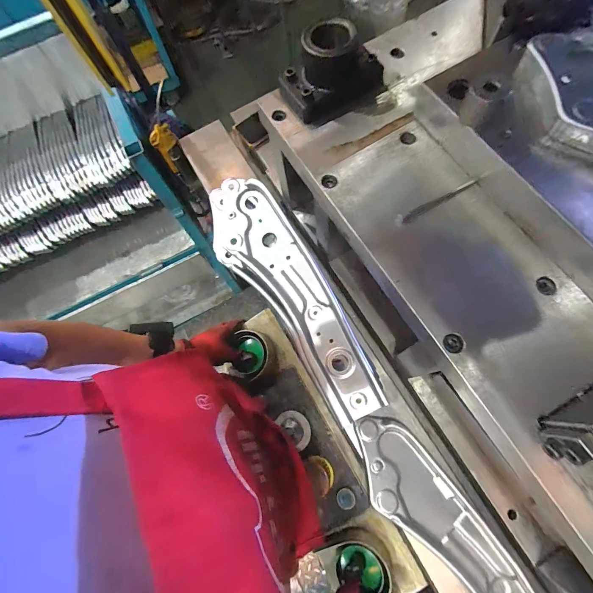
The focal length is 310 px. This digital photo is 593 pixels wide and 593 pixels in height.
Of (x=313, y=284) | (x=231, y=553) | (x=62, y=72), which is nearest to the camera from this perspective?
(x=231, y=553)

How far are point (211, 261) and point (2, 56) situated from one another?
2.467 feet

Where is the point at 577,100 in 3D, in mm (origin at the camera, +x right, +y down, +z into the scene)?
(284, -197, 316)

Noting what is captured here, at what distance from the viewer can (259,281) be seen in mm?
515

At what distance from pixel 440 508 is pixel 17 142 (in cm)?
145.4

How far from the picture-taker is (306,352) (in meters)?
0.486

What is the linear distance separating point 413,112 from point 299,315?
0.314 meters

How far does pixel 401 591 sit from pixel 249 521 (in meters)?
0.415

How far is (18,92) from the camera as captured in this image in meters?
0.902

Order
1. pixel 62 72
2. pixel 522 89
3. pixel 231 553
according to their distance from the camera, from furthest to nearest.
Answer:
pixel 62 72
pixel 522 89
pixel 231 553

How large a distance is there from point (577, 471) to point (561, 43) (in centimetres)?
43.0

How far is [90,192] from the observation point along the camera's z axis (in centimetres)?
88.4

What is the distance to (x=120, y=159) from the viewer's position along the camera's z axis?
35.07 inches

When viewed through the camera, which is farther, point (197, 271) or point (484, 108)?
point (197, 271)

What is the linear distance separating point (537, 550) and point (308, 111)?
666mm

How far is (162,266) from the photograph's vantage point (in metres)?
1.016

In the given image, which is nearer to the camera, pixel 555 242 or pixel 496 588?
pixel 555 242

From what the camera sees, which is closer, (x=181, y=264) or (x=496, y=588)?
(x=496, y=588)

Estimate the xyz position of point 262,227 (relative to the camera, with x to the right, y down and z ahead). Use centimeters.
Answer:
(-5.7, -11.5, 52.0)

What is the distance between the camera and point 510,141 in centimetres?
34.3

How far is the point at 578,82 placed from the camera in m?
0.322

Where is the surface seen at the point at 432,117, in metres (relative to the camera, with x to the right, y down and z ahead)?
(0.168, -0.221, 0.387)

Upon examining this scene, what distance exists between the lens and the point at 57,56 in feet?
2.813
